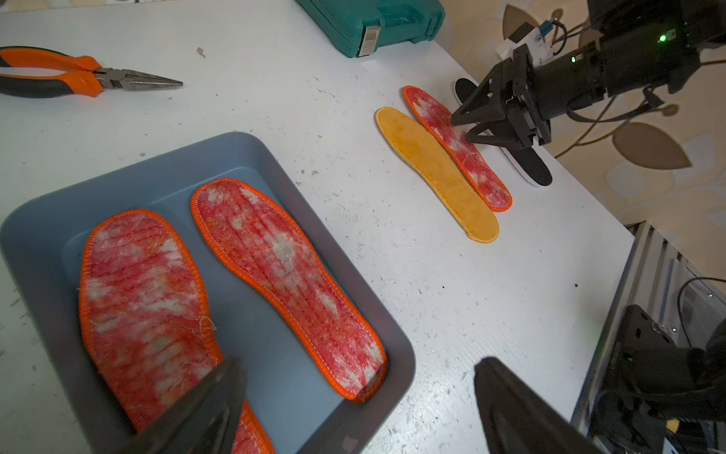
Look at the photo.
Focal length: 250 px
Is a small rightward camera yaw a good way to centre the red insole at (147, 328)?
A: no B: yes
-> A: no
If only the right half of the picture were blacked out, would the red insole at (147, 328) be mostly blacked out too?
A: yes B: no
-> B: no
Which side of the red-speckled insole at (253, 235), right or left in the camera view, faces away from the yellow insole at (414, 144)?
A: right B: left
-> B: left
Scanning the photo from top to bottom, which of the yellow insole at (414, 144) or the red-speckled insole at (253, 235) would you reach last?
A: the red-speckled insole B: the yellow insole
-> A: the red-speckled insole
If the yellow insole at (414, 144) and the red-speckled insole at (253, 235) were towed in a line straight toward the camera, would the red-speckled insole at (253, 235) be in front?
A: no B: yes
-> B: yes
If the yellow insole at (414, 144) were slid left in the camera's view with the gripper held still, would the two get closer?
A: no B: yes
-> B: yes
